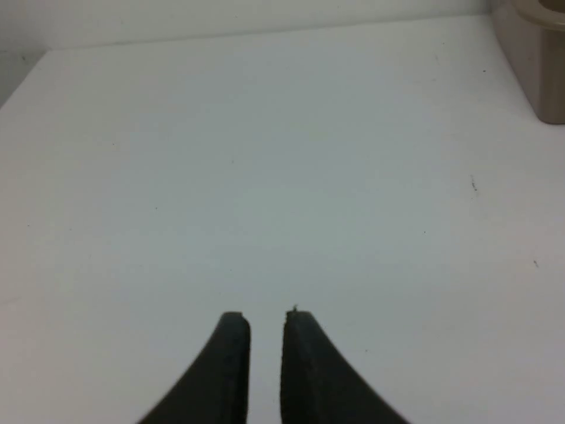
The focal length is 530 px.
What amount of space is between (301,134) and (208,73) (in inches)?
5.60

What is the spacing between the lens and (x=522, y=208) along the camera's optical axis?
1.096 ft

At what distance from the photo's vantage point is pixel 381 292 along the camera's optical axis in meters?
0.29

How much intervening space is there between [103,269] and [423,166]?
0.22m

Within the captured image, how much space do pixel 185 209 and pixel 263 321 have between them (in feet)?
0.36

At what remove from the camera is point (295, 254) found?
12.48 inches

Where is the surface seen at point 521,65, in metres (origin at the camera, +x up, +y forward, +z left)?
(0.114, 0.425, -0.185)

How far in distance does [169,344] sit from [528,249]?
0.21 m

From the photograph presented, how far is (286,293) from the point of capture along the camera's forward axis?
0.966ft

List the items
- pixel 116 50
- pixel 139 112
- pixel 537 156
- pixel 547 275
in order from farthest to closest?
pixel 116 50
pixel 139 112
pixel 537 156
pixel 547 275

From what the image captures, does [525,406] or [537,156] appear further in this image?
[537,156]

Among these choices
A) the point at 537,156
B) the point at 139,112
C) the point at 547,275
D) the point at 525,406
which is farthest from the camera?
the point at 139,112

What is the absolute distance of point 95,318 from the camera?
288 mm

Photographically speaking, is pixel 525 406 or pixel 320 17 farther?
pixel 320 17

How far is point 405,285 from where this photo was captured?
0.962ft

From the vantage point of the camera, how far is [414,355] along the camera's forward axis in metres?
0.26

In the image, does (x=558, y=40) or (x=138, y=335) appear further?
(x=558, y=40)

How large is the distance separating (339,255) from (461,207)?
86mm

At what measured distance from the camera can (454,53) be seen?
499mm

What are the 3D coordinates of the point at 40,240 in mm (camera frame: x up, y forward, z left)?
(-19, 339, 157)

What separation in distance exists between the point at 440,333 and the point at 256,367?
9.3cm

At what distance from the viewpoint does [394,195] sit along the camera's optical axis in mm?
352

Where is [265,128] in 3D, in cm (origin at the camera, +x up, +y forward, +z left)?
(6.6, 42.4, 1.4)
